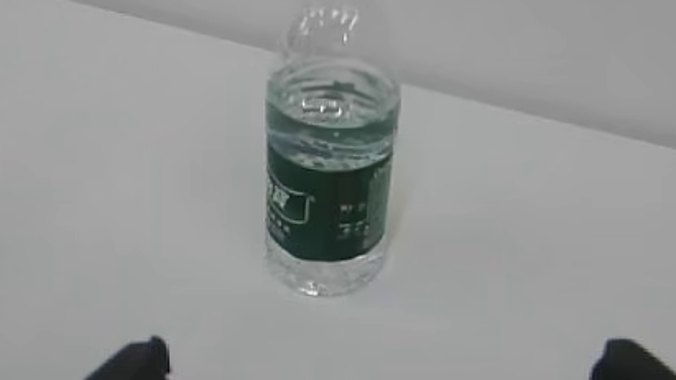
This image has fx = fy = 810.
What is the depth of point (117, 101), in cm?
51.6
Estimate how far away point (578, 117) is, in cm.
57.1
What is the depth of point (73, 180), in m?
0.451
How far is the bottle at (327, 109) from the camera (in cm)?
35.2
